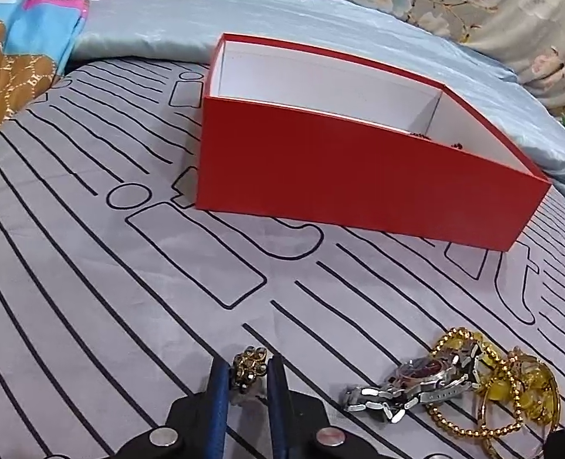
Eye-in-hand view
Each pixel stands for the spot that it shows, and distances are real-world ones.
Give an estimate of the distance between point <434, 112> and point <474, 88>.
Answer:
~367 mm
Guess how far point <290, 63> is from the lens.
Answer:
~310 mm
Between point <318, 435> and point <257, 126>, how far is it?
Answer:
~132 mm
Between point <214, 279> and point <474, 88>, what's closest to the camera?
Answer:
Point <214, 279>
